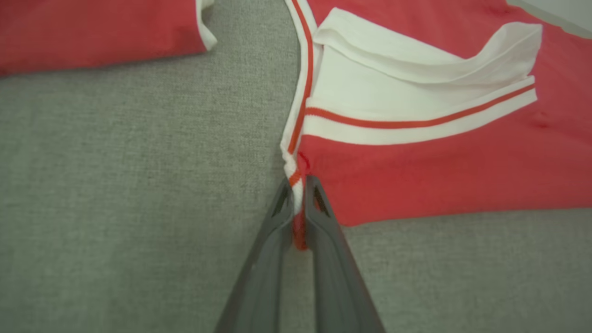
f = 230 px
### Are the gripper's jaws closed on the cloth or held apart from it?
The jaws are closed on the edge of the cloth.

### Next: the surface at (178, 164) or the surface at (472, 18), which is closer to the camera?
Closer: the surface at (178, 164)

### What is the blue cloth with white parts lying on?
The cloth is red, not blue; it's on a grey-green surface.

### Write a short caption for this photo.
Gripper pinching a red and white cloth

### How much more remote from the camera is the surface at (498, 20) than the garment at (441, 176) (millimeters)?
It's 43 millimetres farther away.

